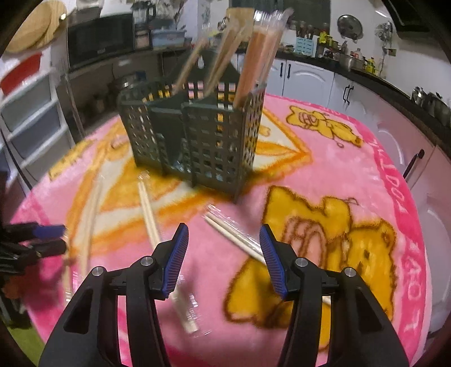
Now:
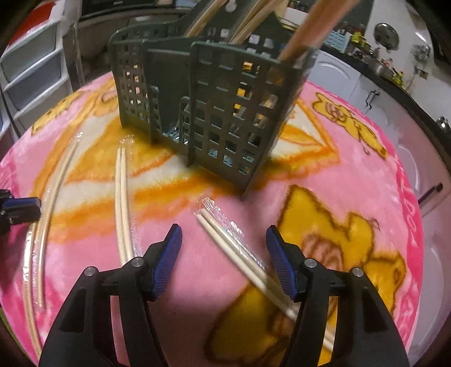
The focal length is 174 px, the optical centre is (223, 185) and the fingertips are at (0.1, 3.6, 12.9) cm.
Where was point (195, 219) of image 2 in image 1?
[203, 220]
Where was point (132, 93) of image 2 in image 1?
[142, 140]
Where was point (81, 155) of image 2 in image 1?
[107, 192]
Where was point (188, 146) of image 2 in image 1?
[191, 173]
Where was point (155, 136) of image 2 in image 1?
[165, 170]
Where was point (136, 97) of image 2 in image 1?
[145, 142]
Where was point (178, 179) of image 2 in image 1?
[187, 197]
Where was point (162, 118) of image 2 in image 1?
[168, 155]
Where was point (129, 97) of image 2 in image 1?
[140, 143]
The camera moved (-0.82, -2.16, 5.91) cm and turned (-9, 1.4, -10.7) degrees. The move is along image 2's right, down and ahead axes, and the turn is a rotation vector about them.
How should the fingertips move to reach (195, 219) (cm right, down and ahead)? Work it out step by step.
Match in image 1: (203, 220)
Lens distortion: small
Corrected for the turn = (203, 220) rotated by (9, -1.4, 10.7) degrees = (196, 188)
Disparity in y = 188 − 219 = -31 px
Pixels from centre = 188 − 185 = 3 px
Depth = (focal length × move down − pixels from centre × move ahead) / disparity = (174 × (-2.16) − 3 × 5.91) / (-31) = (-375.84 − 17.73) / (-31) = -393.57 / (-31) = 12.7 cm
Right of the camera ≈ -2.2 cm
Down from the camera ≈ 2.6 cm
From the fingertips = (right, down, depth) − fingertips = (-2.2, 2.6, 12.7) − (0.1, 3.6, 12.9) = (-2.3, -1.0, -0.2) cm
If I closed now, would that point be between the fingertips? maybe
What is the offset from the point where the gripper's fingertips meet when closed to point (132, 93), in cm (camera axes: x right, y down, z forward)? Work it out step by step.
Match in image 1: (142, 140)
Lens distortion: too large to triangulate
Depth by eye ≈ 13.6 cm
Right of the camera ≈ -9.0 cm
Down from the camera ≈ -9.0 cm
From the fingertips = (right, down, depth) − fingertips = (-9.0, -9.0, 13.6) − (0.1, 3.6, 12.9) = (-9.1, -12.6, 0.7) cm
If I closed now, would that point be between the fingertips? no
